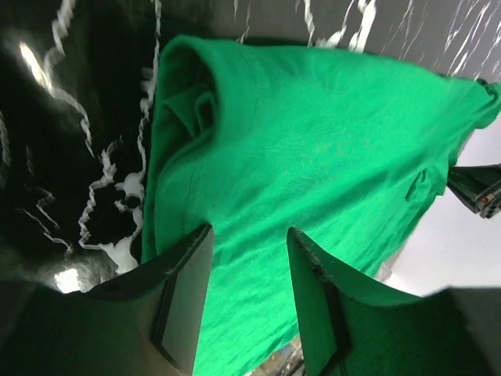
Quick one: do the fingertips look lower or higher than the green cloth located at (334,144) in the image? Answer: In the image, the fingertips appear lower than the green cloth located at (334,144).
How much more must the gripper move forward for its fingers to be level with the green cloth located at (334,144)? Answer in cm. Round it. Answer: It's 7 centimetres.
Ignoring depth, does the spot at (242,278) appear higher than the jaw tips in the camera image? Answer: No.
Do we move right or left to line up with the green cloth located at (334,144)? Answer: I'd say right.
